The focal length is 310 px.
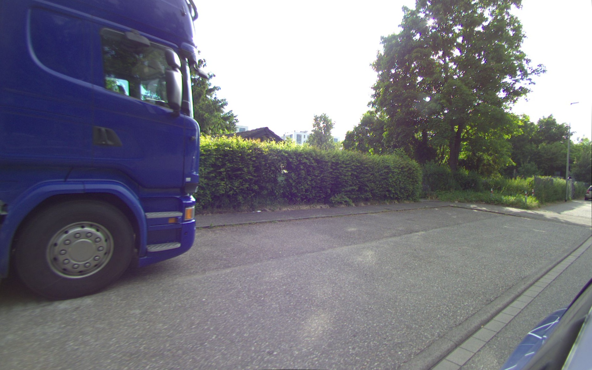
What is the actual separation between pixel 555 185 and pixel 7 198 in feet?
95.5

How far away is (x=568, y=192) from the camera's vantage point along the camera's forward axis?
26193mm

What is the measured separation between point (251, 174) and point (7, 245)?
6.87 m

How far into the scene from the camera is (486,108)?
1724 cm

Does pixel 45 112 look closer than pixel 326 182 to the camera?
Yes

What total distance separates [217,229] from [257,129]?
7525 millimetres

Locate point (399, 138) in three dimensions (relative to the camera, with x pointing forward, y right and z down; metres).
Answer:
(23.48, 8.22, -3.18)

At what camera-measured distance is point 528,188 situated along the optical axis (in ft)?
61.8

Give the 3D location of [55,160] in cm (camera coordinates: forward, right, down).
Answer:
(309, -239, -20)

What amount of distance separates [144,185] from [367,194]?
11050 millimetres

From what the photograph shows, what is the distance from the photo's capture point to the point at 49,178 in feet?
10.3

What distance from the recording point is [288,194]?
11024mm

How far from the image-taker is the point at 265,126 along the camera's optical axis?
13312mm

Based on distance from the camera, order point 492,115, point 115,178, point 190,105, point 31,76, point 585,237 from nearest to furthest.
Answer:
point 31,76 → point 115,178 → point 190,105 → point 585,237 → point 492,115

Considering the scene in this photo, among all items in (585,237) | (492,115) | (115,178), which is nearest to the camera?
(115,178)

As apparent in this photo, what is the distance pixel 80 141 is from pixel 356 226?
6625 millimetres

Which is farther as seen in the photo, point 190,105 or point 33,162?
point 190,105

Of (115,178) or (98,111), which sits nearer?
(98,111)

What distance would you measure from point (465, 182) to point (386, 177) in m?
8.95

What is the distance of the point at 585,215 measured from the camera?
48.3 feet

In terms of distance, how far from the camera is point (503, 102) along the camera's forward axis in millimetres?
19311

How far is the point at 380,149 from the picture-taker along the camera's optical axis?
27.8 metres

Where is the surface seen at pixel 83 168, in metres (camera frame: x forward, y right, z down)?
(3.30, -2.24, -0.14)
